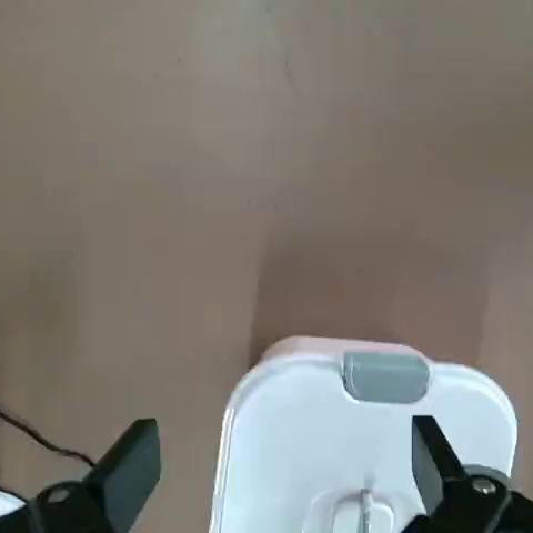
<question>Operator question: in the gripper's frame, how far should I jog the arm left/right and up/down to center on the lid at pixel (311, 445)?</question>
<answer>right: 0.7 centimetres; down: 9.7 centimetres</answer>
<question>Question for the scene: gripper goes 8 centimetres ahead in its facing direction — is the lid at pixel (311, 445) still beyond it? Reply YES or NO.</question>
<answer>YES</answer>
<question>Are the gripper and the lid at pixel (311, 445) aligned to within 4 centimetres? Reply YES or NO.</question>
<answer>NO</answer>
